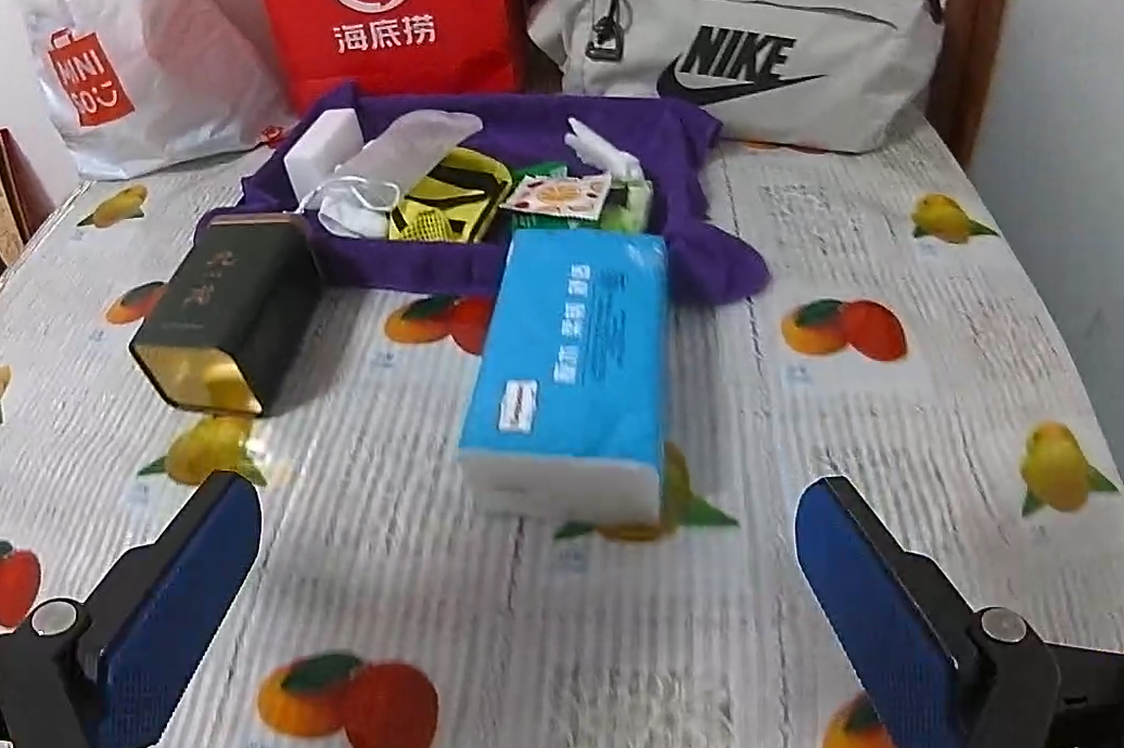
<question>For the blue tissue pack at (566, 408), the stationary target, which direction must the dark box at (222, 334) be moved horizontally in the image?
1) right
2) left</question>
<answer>1)</answer>
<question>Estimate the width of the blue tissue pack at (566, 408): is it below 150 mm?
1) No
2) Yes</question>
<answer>2)</answer>
